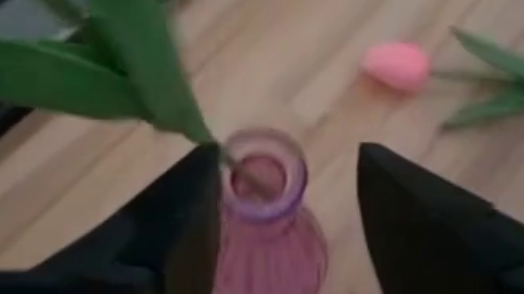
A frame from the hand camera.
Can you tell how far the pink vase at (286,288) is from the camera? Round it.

Approx. 11 in

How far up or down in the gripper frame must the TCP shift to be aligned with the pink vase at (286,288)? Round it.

Down 6 in

